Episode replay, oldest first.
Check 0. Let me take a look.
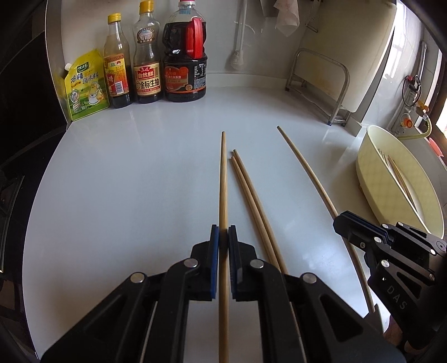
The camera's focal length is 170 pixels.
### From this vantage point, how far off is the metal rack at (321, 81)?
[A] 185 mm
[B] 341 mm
B

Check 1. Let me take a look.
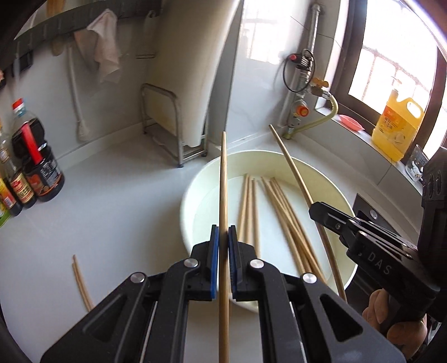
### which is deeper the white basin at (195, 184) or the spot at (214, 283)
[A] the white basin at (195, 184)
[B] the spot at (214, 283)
A

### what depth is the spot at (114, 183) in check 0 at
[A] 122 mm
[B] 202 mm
B

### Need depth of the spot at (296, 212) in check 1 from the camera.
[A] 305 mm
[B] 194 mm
A

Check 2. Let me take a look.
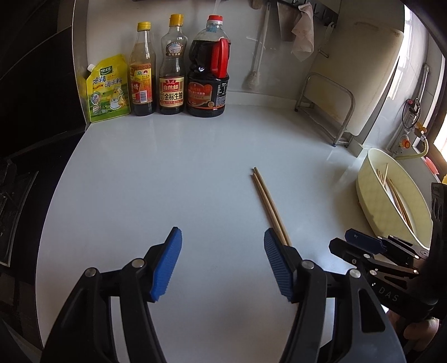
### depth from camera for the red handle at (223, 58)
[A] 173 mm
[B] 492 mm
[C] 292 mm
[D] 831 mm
C

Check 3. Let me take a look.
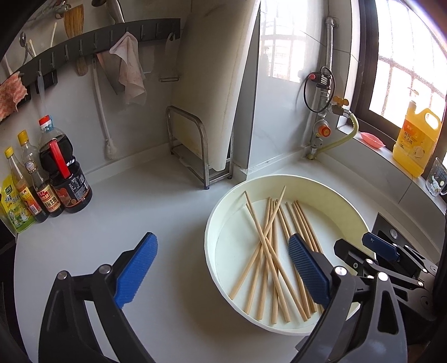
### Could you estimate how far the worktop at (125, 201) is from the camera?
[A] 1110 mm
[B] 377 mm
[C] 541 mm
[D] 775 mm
B

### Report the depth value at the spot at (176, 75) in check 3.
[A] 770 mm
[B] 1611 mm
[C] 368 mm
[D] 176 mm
C

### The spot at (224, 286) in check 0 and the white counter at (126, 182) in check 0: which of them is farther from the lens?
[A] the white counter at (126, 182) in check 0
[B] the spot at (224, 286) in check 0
A

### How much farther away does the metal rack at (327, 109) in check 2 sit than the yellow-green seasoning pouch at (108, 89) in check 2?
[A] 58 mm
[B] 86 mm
B

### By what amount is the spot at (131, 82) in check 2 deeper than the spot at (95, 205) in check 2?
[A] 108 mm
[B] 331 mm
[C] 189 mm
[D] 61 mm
A

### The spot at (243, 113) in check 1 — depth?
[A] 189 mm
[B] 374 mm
B

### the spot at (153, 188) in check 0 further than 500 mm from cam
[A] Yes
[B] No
B

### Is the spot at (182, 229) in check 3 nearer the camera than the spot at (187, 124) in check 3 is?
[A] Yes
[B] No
A

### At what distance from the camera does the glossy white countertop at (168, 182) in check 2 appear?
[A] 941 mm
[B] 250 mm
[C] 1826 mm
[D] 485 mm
B

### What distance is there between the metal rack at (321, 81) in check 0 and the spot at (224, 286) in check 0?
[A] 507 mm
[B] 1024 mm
A

